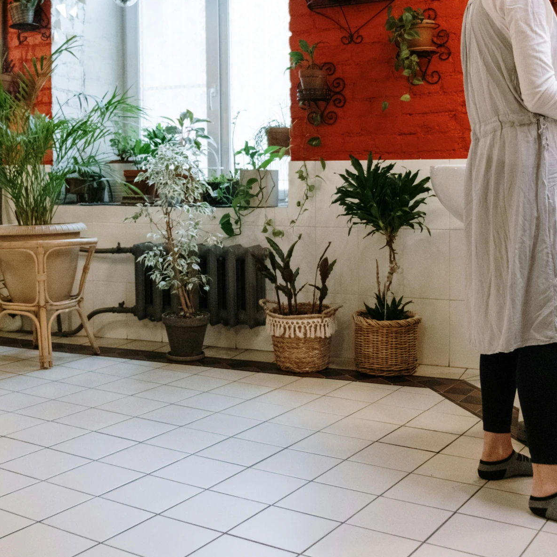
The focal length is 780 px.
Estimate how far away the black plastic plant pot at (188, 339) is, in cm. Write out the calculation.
Edges: (178, 313), (178, 361)
Actual size ≈ 22.7 cm
Size in the image = 361 - 313 = 48 px
Distance from the camera = focal length × actual size / size in the image = 780 × 22.7 / 48 = 368.9 cm
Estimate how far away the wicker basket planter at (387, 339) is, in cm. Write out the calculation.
Edges: (354, 343), (417, 343)
Actual size ≈ 26.8 cm
Size in the image = 417 - 354 = 63 px
Distance from the camera = focal length × actual size / size in the image = 780 × 26.8 / 63 = 331.8 cm
